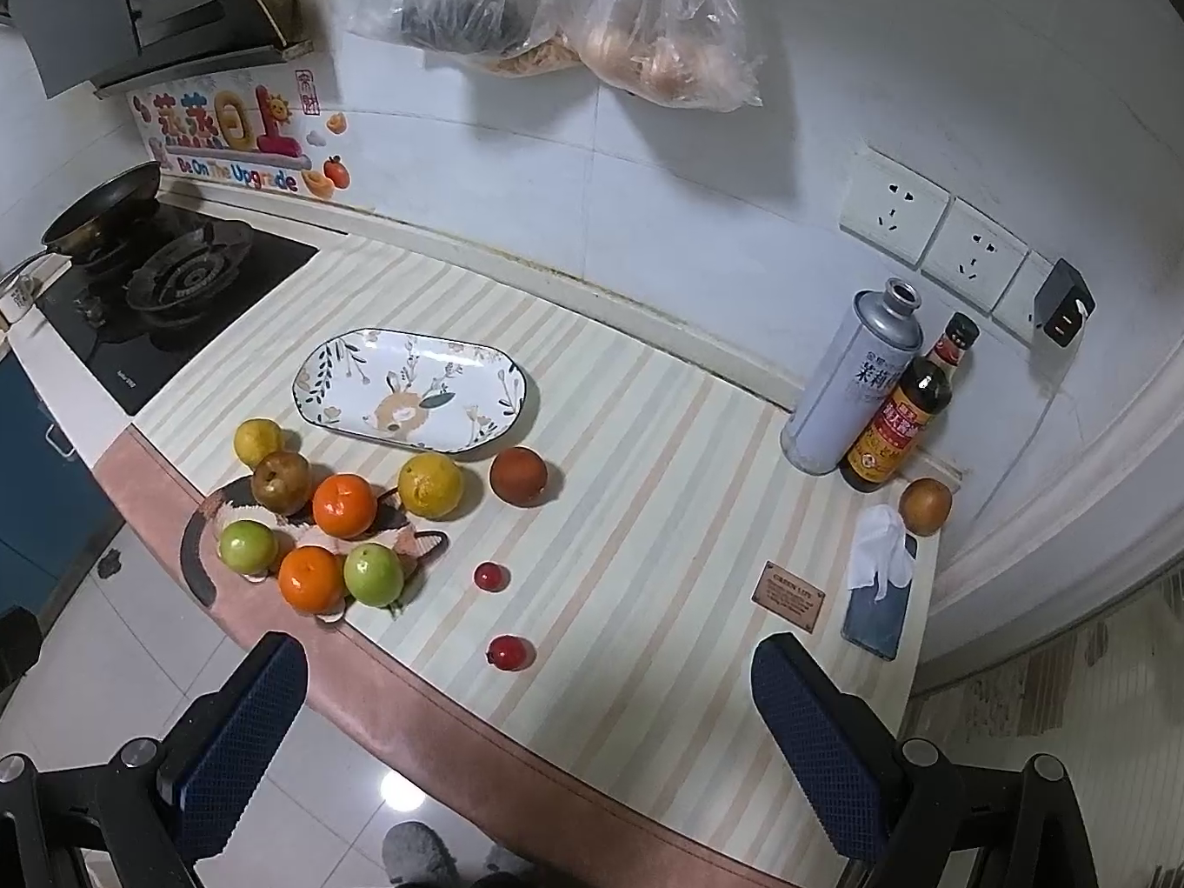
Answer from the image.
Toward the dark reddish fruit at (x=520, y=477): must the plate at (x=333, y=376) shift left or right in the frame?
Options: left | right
right
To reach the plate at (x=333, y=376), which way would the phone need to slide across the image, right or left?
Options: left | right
left
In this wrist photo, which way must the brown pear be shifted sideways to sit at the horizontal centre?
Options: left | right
right
